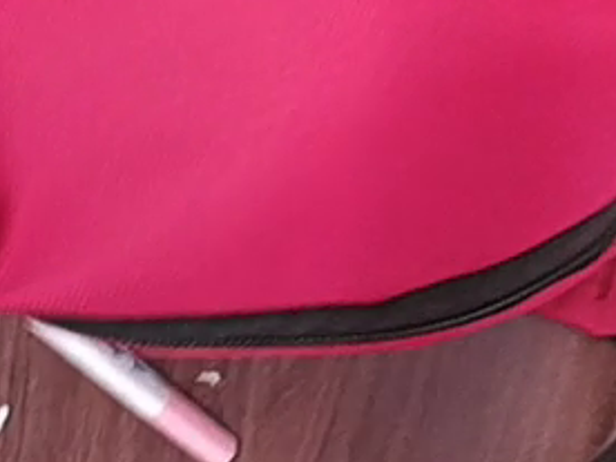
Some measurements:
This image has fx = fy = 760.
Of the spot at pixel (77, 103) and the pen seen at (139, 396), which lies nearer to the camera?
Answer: The spot at pixel (77, 103).
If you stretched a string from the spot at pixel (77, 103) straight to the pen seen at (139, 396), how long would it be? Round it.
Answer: 13 centimetres.
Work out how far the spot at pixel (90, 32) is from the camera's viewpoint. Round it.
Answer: 12 centimetres.
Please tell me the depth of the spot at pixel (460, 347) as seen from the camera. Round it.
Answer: 28 centimetres.
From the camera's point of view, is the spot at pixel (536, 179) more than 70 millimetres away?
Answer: Yes.
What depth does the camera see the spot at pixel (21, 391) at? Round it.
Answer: 22 centimetres.
